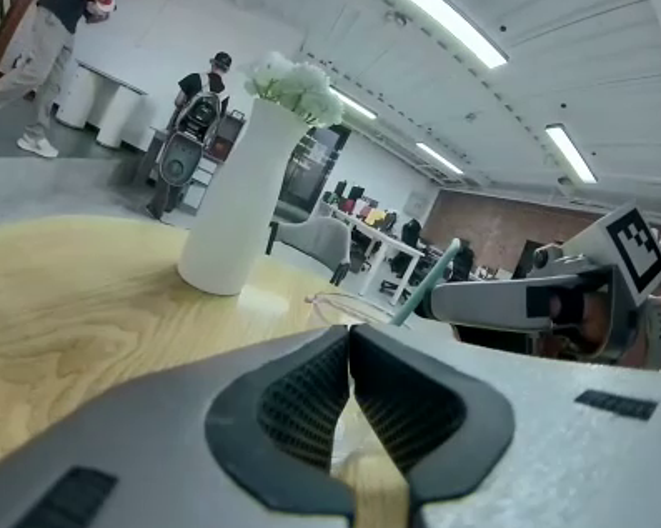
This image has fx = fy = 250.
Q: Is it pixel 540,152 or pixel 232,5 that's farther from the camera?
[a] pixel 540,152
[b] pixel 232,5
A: [a] pixel 540,152
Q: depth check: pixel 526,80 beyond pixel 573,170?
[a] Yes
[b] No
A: [b] No
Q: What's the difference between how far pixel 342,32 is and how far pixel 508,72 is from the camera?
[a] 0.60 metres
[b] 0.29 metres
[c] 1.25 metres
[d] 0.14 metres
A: [a] 0.60 metres
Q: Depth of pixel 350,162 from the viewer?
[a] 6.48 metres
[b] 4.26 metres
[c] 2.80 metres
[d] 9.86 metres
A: [b] 4.26 metres
